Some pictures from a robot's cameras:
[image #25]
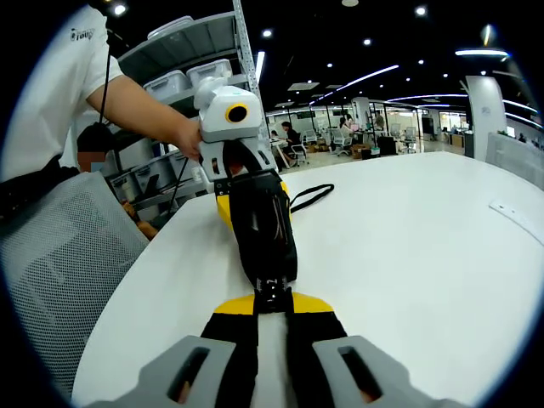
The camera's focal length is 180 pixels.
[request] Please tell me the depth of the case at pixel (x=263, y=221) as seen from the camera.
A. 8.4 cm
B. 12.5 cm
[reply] B
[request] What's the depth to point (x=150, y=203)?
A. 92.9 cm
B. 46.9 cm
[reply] A
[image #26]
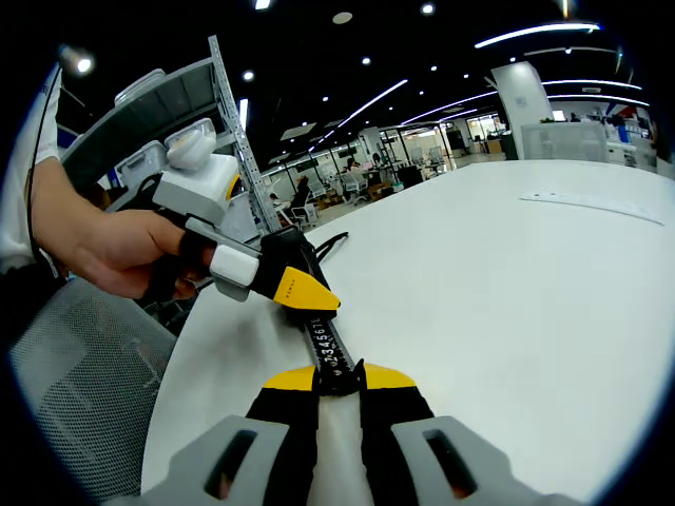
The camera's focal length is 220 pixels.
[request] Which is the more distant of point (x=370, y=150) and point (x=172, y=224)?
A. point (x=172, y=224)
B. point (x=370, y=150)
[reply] B
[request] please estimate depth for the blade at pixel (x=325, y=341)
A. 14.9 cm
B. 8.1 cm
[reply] A
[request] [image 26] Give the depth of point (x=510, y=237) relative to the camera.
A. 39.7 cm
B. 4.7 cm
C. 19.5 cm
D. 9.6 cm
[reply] C
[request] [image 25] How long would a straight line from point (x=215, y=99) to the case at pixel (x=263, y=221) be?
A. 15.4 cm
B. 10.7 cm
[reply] A
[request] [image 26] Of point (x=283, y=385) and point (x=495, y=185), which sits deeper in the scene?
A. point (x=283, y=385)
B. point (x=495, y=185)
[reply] B
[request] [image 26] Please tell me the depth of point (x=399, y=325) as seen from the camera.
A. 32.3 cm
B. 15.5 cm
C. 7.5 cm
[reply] B
